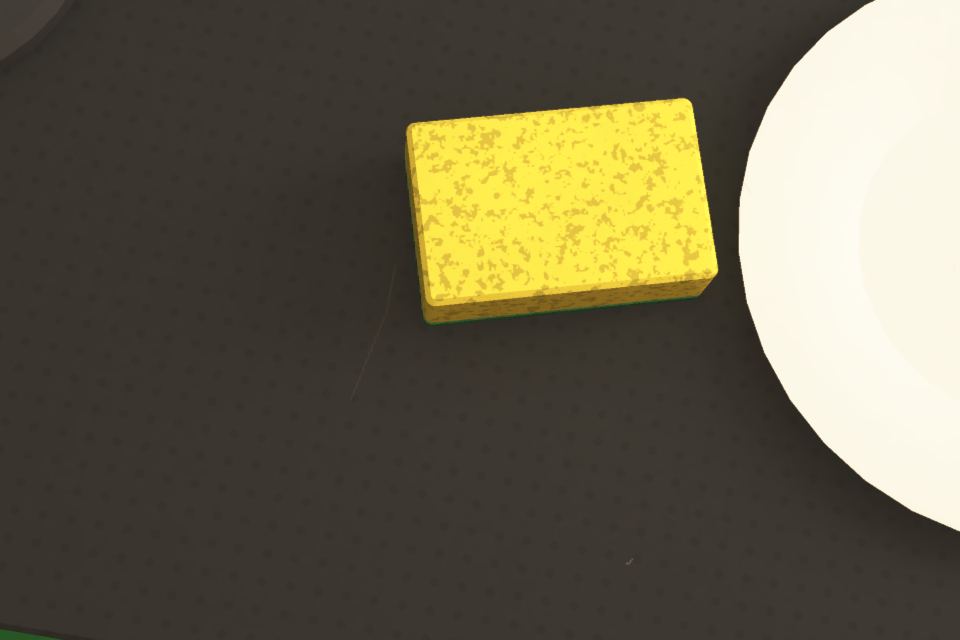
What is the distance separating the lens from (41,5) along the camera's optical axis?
0.643 m

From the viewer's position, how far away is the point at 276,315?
63.9cm

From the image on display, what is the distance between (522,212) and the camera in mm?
616

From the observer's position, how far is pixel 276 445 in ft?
2.058

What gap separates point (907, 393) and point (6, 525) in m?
0.348

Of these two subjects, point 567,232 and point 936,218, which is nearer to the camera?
point 567,232

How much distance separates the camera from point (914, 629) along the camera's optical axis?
0.628 metres

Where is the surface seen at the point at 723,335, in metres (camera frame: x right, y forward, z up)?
(0.096, 0.649, -0.006)

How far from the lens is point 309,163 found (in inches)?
25.75

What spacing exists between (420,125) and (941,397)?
0.229 meters

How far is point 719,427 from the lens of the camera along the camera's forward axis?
0.640 metres

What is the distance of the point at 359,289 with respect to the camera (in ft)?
2.111

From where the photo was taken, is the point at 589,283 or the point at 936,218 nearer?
the point at 589,283

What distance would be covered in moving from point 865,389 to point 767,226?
7.4 centimetres

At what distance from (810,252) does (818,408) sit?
63 millimetres

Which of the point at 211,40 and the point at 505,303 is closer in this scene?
the point at 505,303

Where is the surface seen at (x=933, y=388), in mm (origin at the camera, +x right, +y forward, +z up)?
(178, 645, -27)
